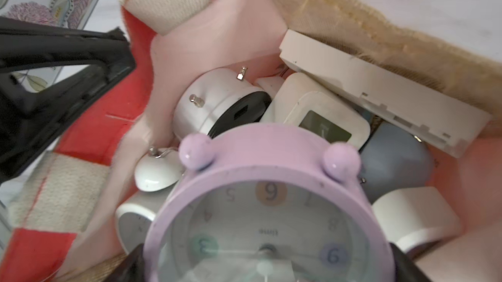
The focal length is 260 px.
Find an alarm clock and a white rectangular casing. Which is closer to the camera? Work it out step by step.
Alarm clock: at (307, 106), depth ≈ 19.7 cm
White rectangular casing: at (444, 121), depth ≈ 15.6 cm
Depths: 15.6 < 19.7
Answer: white rectangular casing
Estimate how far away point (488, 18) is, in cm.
29.2
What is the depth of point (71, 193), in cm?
14.4
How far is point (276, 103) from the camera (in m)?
0.214
